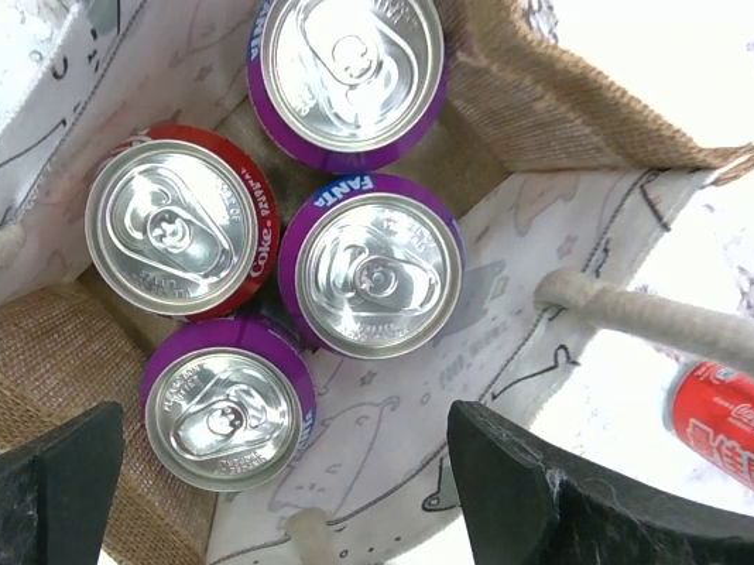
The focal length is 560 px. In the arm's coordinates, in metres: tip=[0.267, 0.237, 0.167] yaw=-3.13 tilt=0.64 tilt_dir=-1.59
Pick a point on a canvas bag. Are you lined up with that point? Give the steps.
Canvas bag: at (41, 367)
Where the gripper would land if lowered vertically: (286, 365)
Error right in the picture ≈ -0.083 m
Error up in the picture ≈ -0.001 m
Picture right, in the arm's axes = (cos(yaw), sin(yaw)) = (cos(-3.13), sin(-3.13)) = (-1.000, -0.012)
Picture up, in the arm's axes = (-sin(yaw), cos(yaw)) = (0.012, -1.000)
Move = error right × picture right + error up × picture up = -0.083 × (-1.000, -0.012) + (-0.001) × (0.012, -1.000) = (0.083, 0.002) m
Goal = tip + move = (0.267, 0.237) + (0.083, 0.002) = (0.350, 0.239) m
Distance to move = √(0.083² + 0.002²) = 0.083 m
Lined up (within 0.02 m)? 0.083 ≥ 0.02, so no
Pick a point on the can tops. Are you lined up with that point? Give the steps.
Can tops: at (352, 58)
Where the gripper would land if lowered vertically: (286, 365)
Error right in the picture ≈ 0.020 m
Error up in the picture ≈ 0.095 m
Picture right, in the arm's axes = (cos(yaw), sin(yaw)) = (cos(-3.13), sin(-3.13)) = (-1.000, -0.012)
Picture up, in the arm's axes = (-sin(yaw), cos(yaw)) = (0.012, -1.000)
Move = error right × picture right + error up × picture up = 0.020 × (-1.000, -0.012) + 0.095 × (0.012, -1.000) = (-0.019, -0.095) m
Goal = tip + move = (0.267, 0.237) + (-0.019, -0.095) = (0.248, 0.142) m
Distance to move = √((-0.019)² + (-0.095)²) = 0.097 m
Lined up (within 0.02 m)? 0.097 ≥ 0.02, so no
